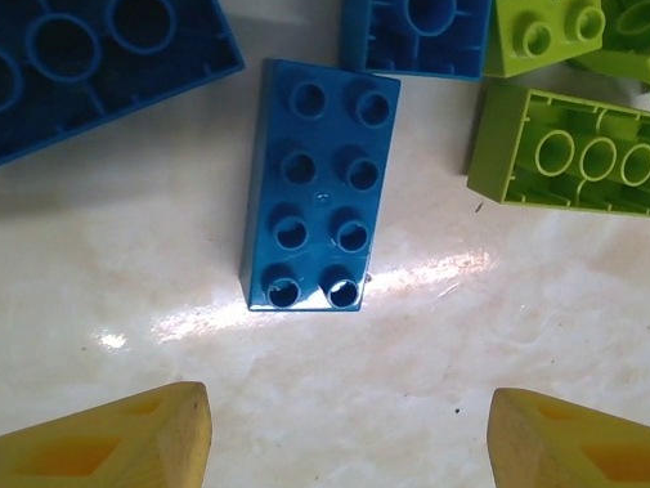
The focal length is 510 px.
The point at <529, 255> vs the point at <231, 211>: is the first one farther from the camera? Yes or no?
Yes.
Is the point at <599, 433> or the point at <61, 296> the nearer one?
The point at <599, 433>.
I want to know how far the blue lego at <317, 187> is from the camera. (Unit: cm) No need to be exact.
13 cm.
